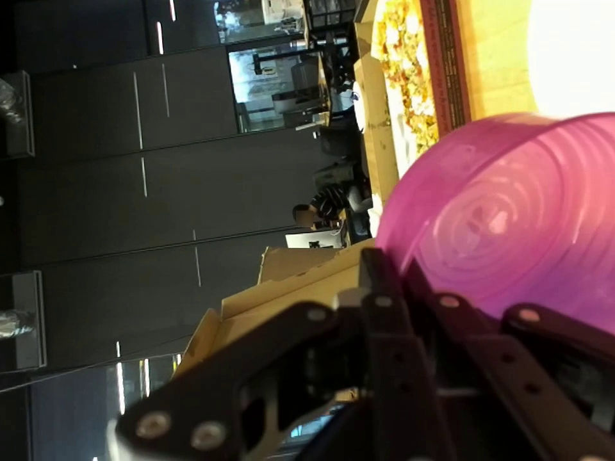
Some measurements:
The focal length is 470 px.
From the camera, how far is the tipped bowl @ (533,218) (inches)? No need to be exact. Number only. 8
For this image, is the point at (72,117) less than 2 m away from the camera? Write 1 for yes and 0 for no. 0
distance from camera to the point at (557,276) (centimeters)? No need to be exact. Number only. 21
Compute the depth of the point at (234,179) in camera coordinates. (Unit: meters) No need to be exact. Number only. 4.18
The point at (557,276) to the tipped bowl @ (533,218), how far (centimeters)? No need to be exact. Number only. 3
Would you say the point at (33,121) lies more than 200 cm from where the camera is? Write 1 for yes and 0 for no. 1
